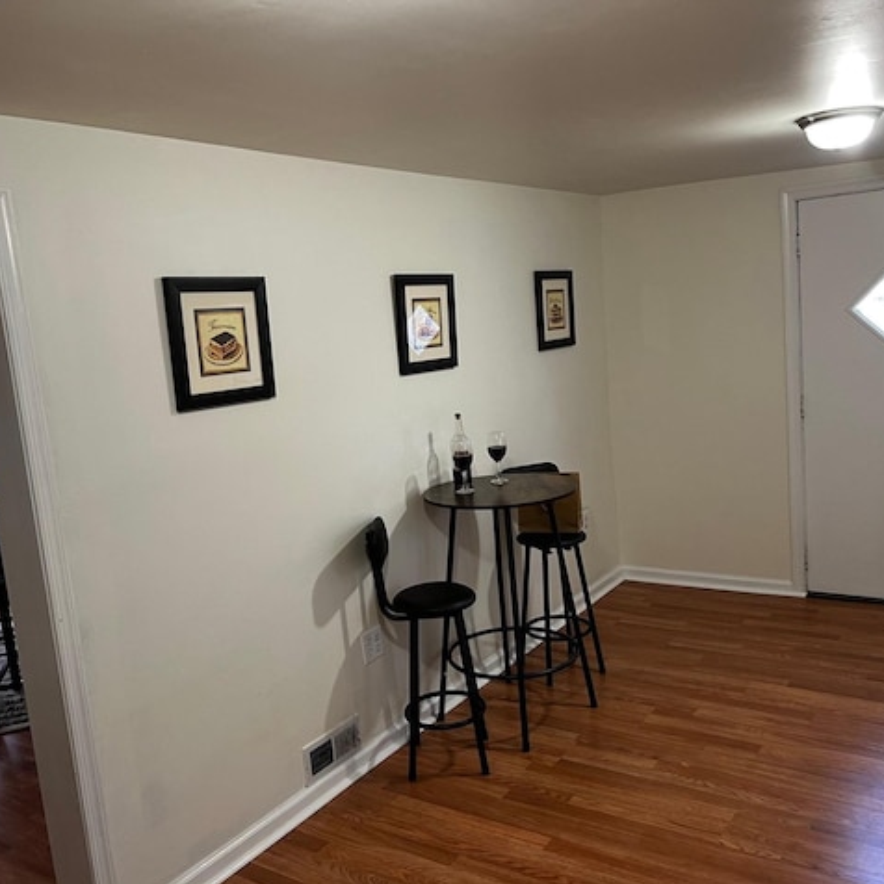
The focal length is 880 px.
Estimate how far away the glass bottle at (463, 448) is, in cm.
347.9
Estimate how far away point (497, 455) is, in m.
3.641
